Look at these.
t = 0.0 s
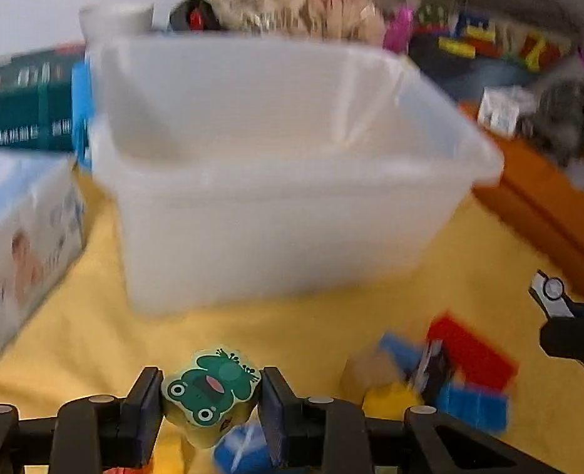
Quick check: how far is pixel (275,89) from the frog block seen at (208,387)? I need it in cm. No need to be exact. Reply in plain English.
It comes to 32 cm.

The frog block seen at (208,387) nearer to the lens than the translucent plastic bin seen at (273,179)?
yep

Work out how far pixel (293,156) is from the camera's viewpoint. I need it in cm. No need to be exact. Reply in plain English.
46 cm, roughly.

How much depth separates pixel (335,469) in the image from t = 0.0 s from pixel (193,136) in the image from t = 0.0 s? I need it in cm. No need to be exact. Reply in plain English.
33 cm, approximately.

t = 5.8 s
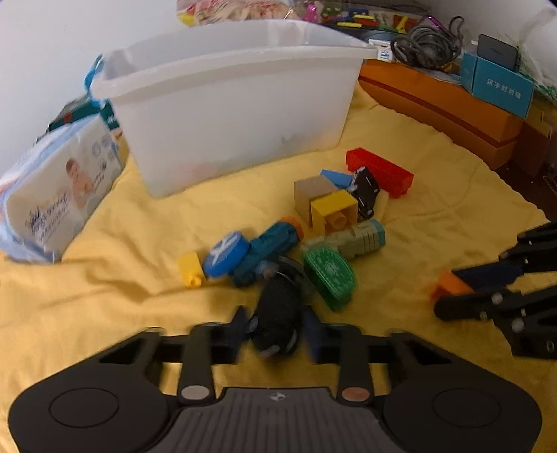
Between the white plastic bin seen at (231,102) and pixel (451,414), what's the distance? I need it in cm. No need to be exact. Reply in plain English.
Close to 25 cm.

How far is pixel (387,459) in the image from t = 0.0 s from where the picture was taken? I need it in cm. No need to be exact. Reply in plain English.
9 cm from the camera.

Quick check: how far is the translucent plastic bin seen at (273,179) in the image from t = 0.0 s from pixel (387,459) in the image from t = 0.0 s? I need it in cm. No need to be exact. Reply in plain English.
About 16 cm apart.

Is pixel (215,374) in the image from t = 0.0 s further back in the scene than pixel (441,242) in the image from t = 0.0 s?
nope

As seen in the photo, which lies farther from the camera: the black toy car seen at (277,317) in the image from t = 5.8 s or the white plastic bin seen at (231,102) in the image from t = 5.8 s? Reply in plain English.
My answer is the white plastic bin.

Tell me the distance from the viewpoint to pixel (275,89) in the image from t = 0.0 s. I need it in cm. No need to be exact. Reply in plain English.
Maybe 40 cm.

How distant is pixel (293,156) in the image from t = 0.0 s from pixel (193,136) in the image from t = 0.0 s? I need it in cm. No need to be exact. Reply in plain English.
It's about 10 cm.

